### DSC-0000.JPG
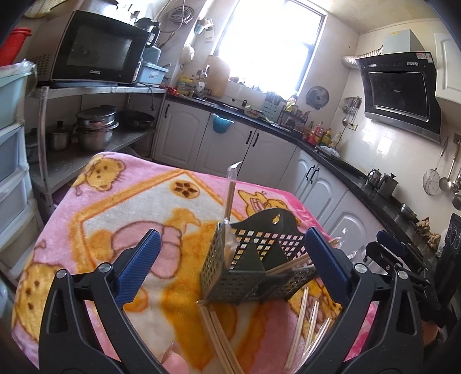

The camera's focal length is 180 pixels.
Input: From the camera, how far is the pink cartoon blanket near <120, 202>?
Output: 1.2 feet
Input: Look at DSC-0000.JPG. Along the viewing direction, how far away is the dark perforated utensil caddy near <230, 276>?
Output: 0.7 feet
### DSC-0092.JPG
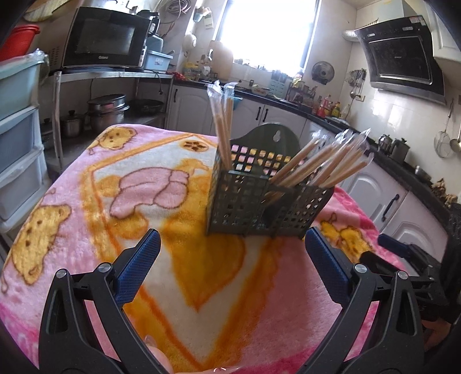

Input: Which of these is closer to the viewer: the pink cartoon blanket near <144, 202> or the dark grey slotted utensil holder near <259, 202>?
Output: the dark grey slotted utensil holder
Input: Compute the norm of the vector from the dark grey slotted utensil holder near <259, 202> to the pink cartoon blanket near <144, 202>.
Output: 0.6 feet
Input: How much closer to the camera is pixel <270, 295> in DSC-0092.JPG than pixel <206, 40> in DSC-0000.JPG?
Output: 4.4 feet
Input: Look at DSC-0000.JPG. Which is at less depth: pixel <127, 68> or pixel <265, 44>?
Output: pixel <127, 68>
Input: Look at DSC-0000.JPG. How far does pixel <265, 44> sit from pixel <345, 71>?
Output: 3.6 feet
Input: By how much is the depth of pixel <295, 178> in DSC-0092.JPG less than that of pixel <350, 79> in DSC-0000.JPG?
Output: 4.5 feet
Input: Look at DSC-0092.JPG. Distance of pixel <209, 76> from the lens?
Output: 5.4 feet
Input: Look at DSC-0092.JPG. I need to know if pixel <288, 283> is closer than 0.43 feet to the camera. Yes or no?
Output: no
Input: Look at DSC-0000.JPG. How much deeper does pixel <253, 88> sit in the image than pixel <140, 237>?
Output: 5.0 feet
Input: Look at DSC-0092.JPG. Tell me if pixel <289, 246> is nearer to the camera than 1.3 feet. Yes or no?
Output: yes
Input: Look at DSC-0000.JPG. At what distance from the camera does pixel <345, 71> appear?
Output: 5.3 feet
